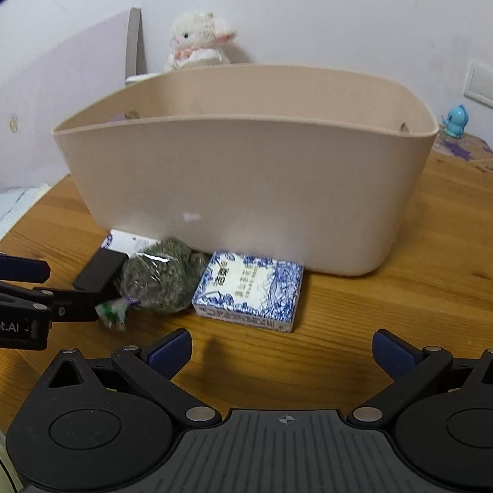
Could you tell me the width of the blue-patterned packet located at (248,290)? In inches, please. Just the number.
2.5
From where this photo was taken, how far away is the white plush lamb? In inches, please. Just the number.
15.8
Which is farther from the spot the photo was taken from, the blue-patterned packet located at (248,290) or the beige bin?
blue-patterned packet
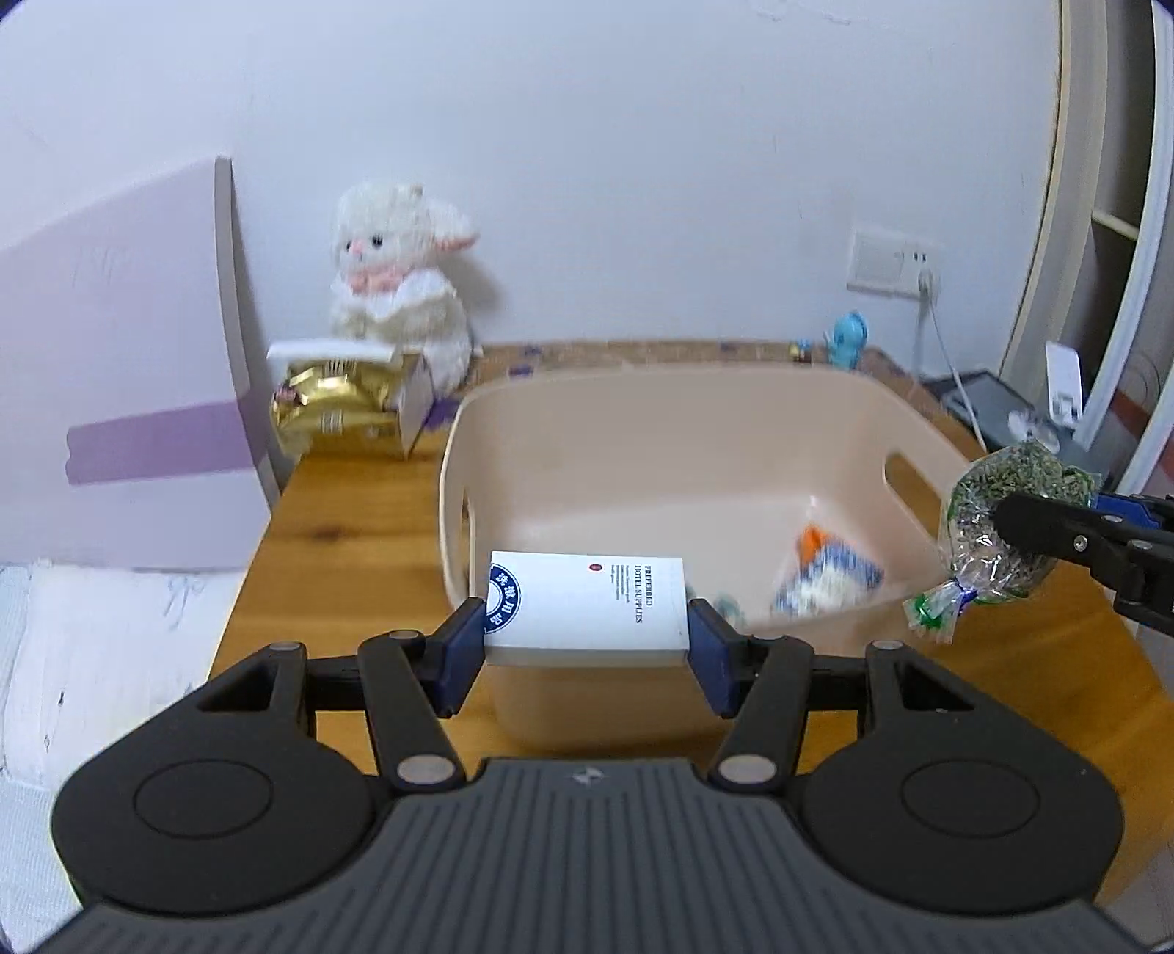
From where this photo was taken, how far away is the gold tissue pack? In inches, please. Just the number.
17.7
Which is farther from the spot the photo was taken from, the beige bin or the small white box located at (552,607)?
beige bin
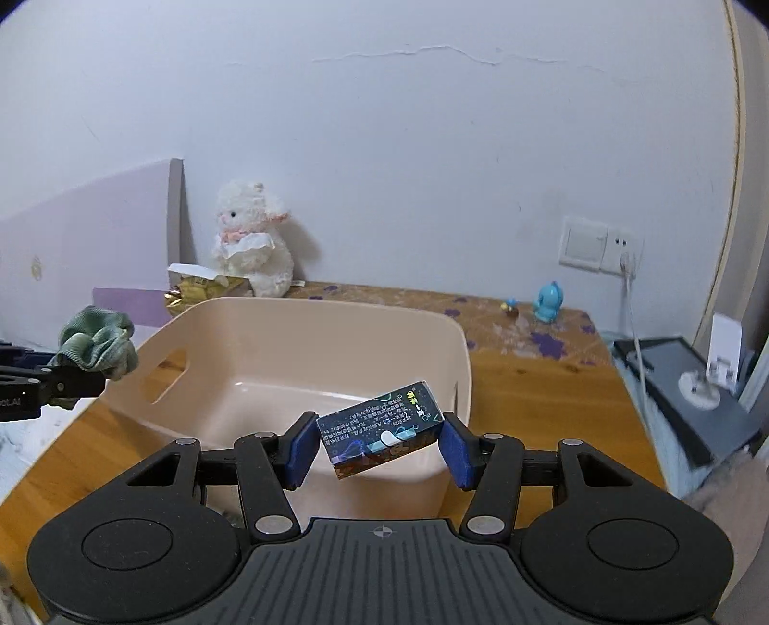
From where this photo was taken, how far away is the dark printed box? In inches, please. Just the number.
5.0
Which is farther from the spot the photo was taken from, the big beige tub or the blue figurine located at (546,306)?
blue figurine
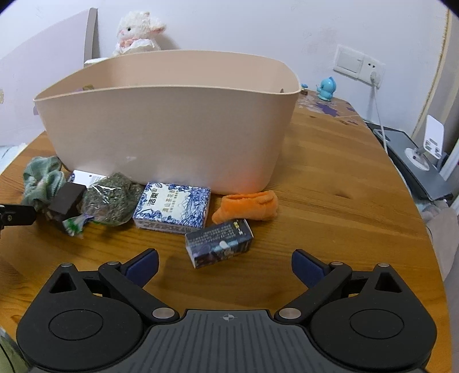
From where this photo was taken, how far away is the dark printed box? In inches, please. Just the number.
6.3
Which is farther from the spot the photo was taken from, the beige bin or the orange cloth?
orange cloth
